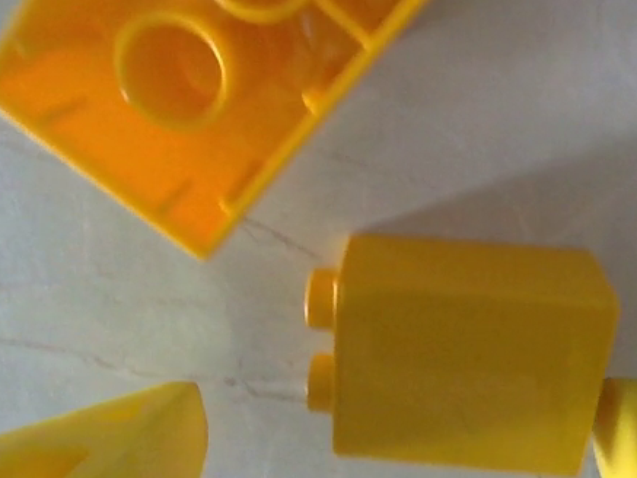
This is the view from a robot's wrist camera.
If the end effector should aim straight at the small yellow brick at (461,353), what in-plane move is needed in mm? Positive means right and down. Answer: (9, -17)
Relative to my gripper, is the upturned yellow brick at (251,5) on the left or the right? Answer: left
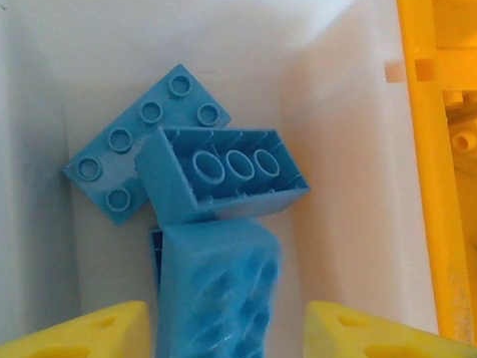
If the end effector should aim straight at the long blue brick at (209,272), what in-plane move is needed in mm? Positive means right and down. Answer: (-4, -6)
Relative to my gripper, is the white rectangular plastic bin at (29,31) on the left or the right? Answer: left
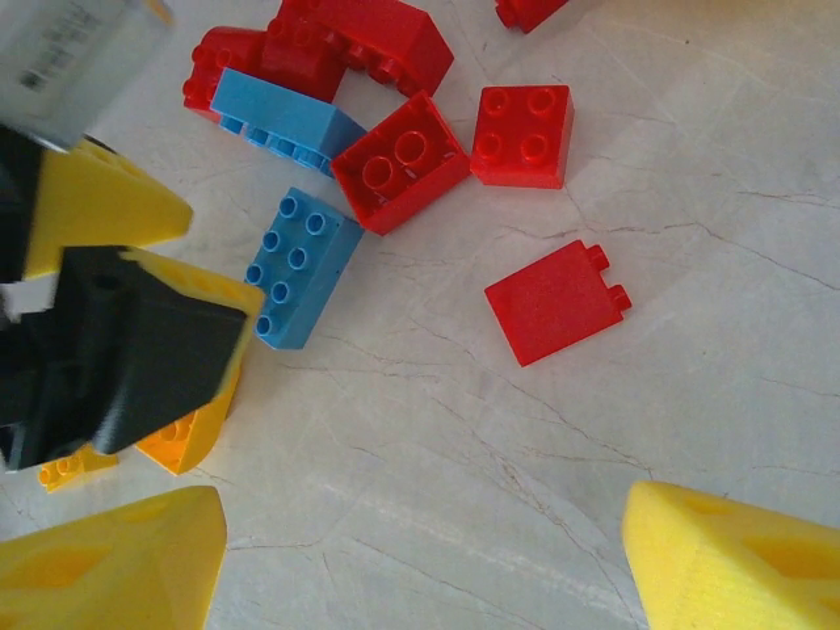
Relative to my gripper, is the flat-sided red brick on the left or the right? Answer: right
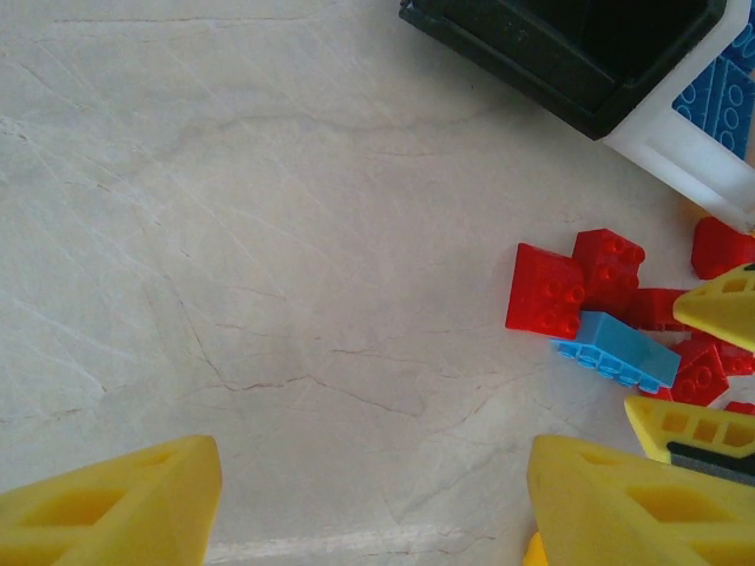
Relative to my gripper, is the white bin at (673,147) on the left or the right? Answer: right
